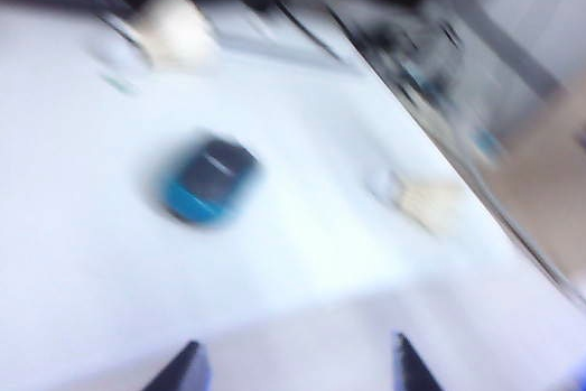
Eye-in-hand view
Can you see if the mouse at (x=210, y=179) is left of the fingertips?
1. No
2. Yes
2
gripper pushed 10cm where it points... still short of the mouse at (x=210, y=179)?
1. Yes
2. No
1
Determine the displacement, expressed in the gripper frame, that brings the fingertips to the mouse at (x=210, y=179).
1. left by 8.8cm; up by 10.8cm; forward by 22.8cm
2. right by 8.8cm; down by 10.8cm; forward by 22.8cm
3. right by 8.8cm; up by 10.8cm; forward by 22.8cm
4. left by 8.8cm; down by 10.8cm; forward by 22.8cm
4
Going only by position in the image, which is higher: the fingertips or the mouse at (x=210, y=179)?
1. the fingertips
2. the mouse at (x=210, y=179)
2
